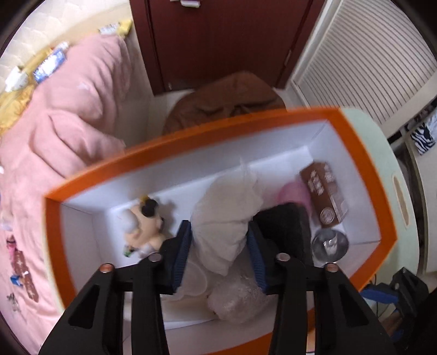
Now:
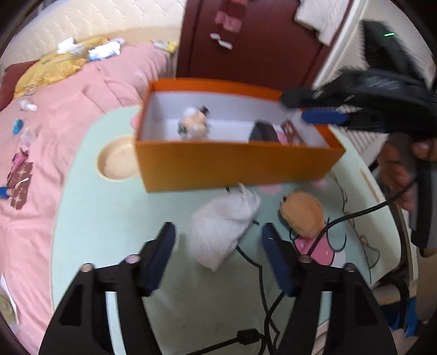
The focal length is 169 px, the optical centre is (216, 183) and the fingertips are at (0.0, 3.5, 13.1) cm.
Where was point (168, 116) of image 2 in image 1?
[109, 207]
